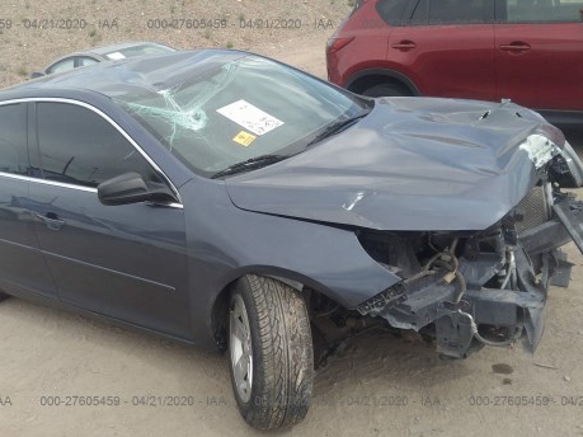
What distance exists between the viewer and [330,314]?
353 cm

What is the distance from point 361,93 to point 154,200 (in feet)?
14.0

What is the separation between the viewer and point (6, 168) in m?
4.29

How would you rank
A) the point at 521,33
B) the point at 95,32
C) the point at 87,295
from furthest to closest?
1. the point at 95,32
2. the point at 521,33
3. the point at 87,295

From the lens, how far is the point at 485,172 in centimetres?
325

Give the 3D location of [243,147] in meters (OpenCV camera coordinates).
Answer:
(-0.26, -0.37, 3.69)

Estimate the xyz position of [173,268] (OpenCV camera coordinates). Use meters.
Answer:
(-0.60, 0.26, 3.48)

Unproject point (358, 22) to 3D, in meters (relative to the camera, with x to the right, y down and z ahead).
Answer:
(0.68, -2.00, 7.23)

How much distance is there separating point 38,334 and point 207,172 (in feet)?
6.59

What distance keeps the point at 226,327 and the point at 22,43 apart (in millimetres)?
17688

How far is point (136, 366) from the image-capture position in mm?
4064

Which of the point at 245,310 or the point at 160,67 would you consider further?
the point at 160,67

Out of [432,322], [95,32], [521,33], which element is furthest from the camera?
[95,32]

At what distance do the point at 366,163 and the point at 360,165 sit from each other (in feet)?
0.14

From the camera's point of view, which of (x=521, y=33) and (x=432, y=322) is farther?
(x=521, y=33)

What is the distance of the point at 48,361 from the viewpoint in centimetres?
427

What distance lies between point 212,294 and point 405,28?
175 inches

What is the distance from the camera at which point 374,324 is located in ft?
11.6

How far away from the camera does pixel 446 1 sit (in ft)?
22.2

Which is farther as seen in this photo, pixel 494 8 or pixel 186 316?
pixel 494 8

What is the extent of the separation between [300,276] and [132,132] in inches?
50.5

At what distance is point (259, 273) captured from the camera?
316cm

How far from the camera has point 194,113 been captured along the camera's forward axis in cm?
384
